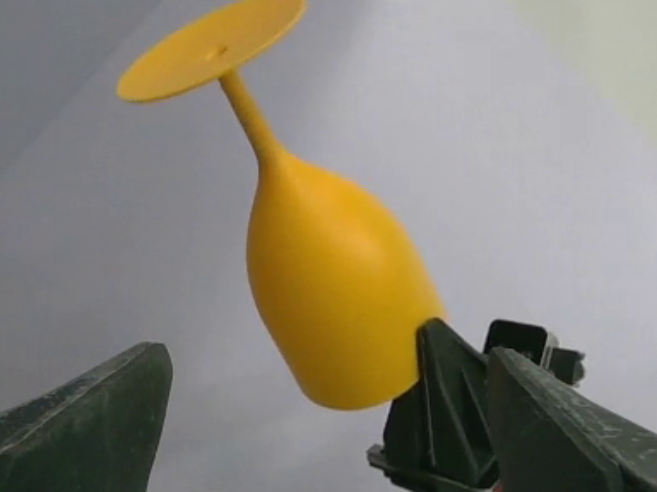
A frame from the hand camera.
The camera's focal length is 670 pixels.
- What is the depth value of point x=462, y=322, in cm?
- ~77.3cm
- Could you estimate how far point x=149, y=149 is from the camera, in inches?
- ~32.9in
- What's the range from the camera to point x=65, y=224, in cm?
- ~84.3cm
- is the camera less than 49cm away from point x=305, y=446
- No
